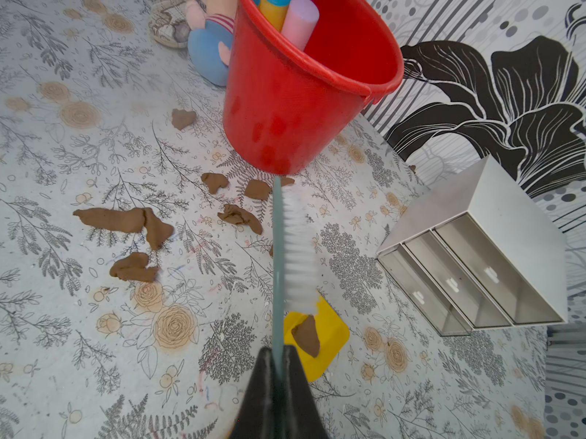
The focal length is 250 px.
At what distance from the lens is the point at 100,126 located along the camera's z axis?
288 mm

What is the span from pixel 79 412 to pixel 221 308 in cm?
13.4

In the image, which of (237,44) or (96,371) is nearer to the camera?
(96,371)

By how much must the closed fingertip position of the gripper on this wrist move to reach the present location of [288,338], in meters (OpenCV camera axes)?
(0.000, 0.077, 0.188)

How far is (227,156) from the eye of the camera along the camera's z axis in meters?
0.35

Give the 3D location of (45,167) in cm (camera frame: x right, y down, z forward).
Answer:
(-26.3, -5.1, 24.4)

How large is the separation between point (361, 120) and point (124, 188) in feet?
1.56

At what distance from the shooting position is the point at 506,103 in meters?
0.46

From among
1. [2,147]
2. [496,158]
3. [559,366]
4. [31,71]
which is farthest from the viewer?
[559,366]

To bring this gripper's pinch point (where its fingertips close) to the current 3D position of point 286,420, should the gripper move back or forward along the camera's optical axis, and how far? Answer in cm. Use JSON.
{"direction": "back", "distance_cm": 3.0}

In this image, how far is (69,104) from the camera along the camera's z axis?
28.1 centimetres

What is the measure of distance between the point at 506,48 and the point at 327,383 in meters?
0.55

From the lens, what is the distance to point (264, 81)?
251 mm

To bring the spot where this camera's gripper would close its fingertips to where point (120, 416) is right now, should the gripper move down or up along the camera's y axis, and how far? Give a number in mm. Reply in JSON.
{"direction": "down", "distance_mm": 105}

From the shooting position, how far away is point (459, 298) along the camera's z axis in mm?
352

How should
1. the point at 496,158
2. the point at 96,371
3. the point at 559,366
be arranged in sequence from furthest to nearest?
1. the point at 559,366
2. the point at 496,158
3. the point at 96,371

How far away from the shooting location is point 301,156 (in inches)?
13.57

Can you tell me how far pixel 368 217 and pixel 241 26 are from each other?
319 millimetres

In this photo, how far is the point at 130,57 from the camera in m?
0.35

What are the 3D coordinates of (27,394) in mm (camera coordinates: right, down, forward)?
(-208, 128, 179)

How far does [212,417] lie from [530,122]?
62.9 centimetres

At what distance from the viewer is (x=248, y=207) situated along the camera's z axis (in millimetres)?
337

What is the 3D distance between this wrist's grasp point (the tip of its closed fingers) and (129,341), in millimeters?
202

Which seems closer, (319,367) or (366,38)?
(319,367)

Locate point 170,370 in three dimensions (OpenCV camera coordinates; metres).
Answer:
(-0.117, 0.134, 0.227)

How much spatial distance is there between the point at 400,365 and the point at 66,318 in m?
0.39

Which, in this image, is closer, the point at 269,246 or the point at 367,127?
the point at 269,246
